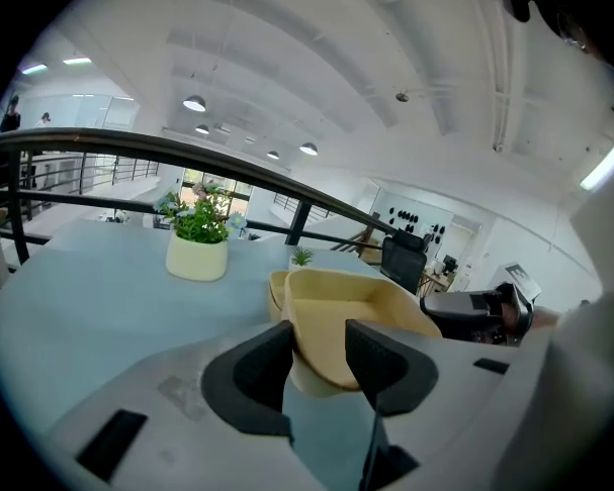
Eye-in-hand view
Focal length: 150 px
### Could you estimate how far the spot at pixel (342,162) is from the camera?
About 4.380m from the camera.

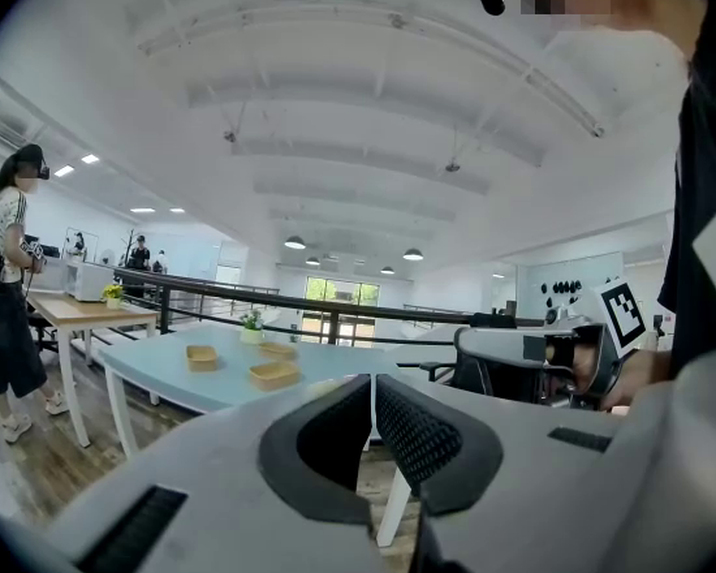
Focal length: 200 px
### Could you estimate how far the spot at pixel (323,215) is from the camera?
About 5.266m from the camera.

